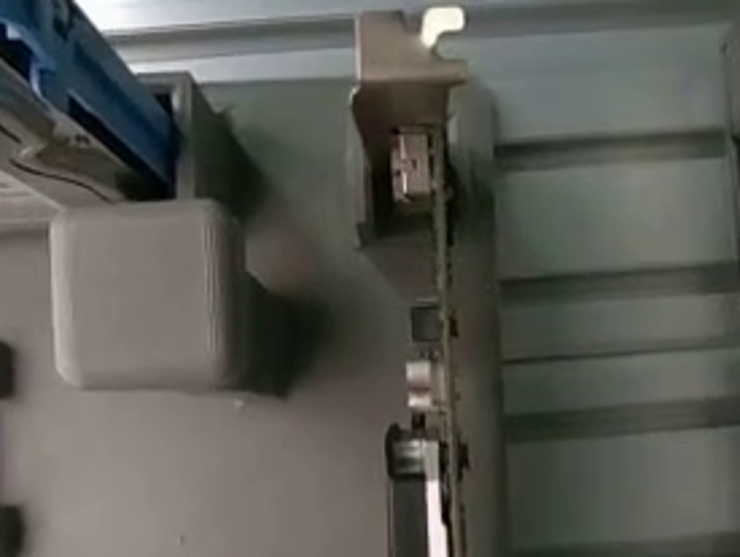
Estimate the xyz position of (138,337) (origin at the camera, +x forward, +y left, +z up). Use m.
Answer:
(0.168, 0.036, -0.010)

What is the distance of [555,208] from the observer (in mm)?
313

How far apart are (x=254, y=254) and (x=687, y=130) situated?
0.13m

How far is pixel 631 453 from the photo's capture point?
0.30m

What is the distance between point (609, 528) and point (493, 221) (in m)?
0.10

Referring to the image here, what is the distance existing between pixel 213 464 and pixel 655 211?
0.486 ft

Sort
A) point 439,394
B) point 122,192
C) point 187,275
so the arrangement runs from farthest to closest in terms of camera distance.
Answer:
point 122,192 > point 439,394 > point 187,275

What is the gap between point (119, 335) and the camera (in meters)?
0.17

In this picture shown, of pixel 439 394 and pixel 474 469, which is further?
pixel 474 469

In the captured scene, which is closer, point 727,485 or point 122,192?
point 122,192

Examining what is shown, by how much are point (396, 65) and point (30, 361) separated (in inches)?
6.59

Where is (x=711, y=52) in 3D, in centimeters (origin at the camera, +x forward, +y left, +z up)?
(31.6, -10.1, 6.6)

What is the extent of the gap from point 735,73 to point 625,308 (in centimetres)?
7.1

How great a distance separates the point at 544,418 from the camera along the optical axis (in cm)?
30.6

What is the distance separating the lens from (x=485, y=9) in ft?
1.05

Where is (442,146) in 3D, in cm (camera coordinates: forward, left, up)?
(23.5, -1.6, 2.8)

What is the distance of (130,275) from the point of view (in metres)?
0.17

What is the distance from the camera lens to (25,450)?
30.7cm

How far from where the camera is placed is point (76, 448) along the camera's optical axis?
0.31m

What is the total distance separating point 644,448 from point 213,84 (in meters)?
0.16

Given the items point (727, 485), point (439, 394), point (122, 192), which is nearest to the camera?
point (439, 394)

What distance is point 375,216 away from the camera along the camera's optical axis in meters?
0.28

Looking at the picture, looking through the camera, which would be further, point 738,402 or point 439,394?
point 738,402
